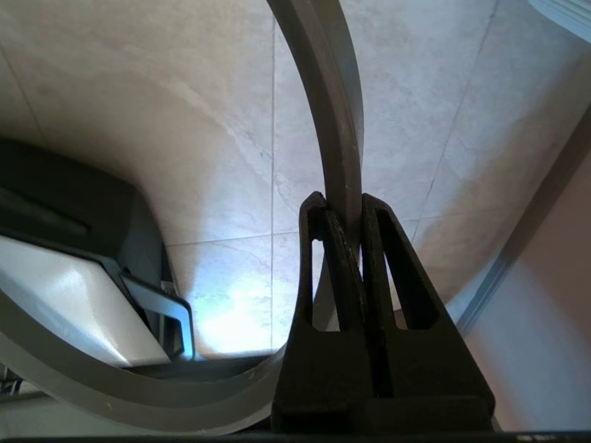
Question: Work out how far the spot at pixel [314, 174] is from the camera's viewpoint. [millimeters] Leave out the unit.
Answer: 668

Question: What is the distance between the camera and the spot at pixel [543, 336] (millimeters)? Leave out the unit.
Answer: 763

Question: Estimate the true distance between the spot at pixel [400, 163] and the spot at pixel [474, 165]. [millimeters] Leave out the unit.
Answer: 155

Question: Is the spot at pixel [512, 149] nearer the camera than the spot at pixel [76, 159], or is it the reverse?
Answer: spot at pixel [76, 159]

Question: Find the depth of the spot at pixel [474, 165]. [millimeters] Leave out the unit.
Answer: 718

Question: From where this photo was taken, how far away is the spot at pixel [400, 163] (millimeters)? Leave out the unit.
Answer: 683

